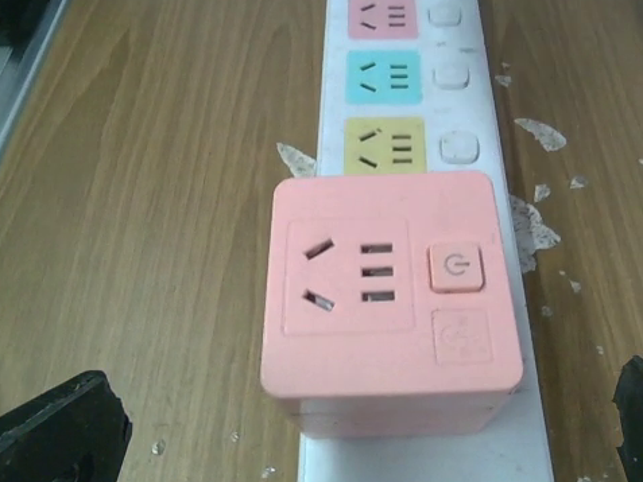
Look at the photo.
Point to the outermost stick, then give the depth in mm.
Not visible

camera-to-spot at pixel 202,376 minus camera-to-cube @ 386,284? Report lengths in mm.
~85 millimetres

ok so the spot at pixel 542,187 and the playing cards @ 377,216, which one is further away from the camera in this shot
Not in view

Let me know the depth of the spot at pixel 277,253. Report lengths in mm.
~134 millimetres

